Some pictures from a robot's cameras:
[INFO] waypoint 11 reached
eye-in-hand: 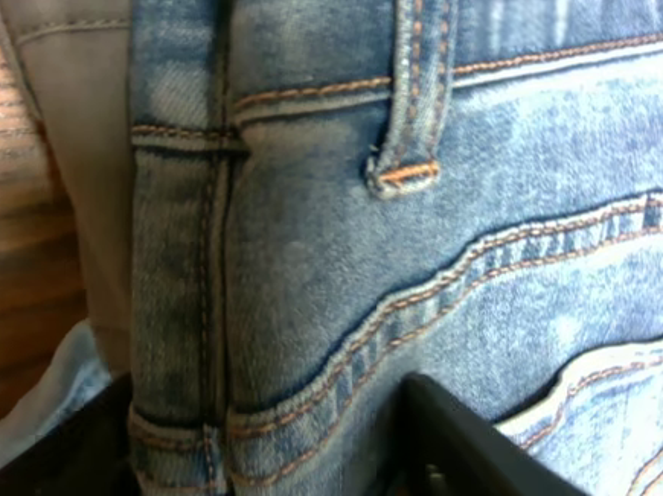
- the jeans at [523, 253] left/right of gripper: Right.
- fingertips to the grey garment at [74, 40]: 75 mm.
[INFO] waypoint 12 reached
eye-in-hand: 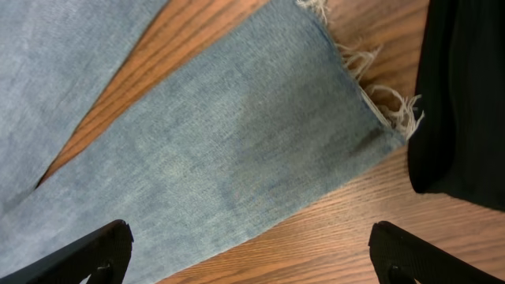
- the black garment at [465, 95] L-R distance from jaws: 123 mm right.
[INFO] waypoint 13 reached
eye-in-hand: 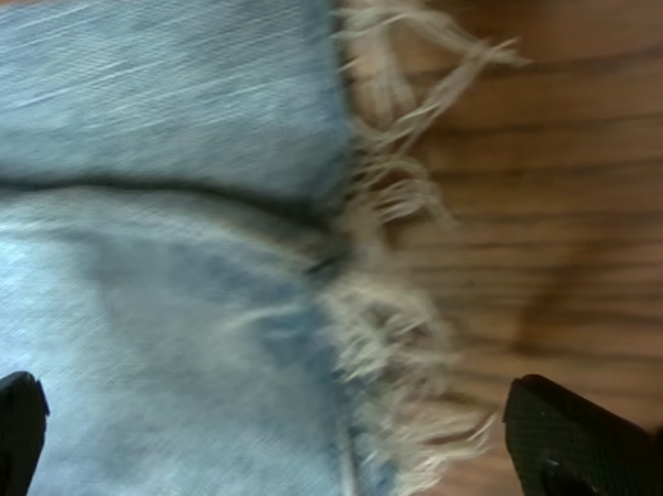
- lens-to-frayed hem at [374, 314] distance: 108 mm.
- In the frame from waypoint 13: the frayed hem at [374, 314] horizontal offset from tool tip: 22 mm right.
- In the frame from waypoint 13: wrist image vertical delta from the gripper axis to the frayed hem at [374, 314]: 8 mm up.
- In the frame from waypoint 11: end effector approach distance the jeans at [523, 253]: 18 mm.
